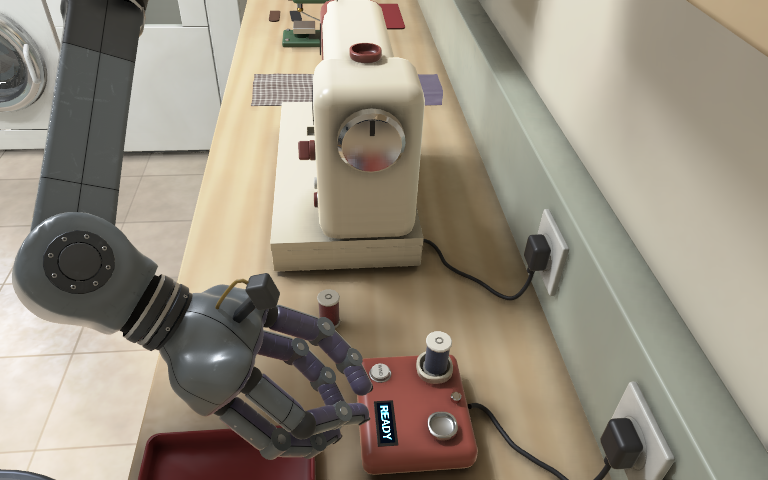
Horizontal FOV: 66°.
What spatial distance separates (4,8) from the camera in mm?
2298

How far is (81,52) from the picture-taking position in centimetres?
54.8

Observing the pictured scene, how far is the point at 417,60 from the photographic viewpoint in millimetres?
1479

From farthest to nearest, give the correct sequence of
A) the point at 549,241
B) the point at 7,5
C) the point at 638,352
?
1. the point at 7,5
2. the point at 549,241
3. the point at 638,352

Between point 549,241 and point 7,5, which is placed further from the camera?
point 7,5

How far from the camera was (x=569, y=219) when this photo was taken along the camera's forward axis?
0.726 meters

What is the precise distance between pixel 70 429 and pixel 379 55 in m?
1.454

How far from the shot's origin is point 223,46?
2409 mm

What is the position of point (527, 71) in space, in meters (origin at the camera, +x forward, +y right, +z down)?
(1.031, 0.252, -0.296)

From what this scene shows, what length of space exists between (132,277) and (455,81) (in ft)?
3.354

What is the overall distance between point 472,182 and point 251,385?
2.268 ft

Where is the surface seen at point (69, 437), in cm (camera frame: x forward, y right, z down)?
(162.0, -86.6, 54.4)

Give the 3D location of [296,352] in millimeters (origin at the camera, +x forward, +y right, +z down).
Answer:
(584, -87, 112)

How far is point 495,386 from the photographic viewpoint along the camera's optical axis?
0.731 m

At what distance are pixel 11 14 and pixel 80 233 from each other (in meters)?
2.415

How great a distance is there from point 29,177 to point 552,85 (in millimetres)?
2433

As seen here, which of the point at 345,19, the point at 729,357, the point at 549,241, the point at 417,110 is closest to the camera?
the point at 729,357

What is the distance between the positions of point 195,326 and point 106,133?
8.29 inches

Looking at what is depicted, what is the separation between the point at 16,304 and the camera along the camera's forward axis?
1.988 meters

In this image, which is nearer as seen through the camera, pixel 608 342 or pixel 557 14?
pixel 608 342

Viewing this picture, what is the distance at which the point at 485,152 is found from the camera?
110.0cm

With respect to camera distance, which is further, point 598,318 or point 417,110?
point 417,110

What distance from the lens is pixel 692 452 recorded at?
1.612 ft
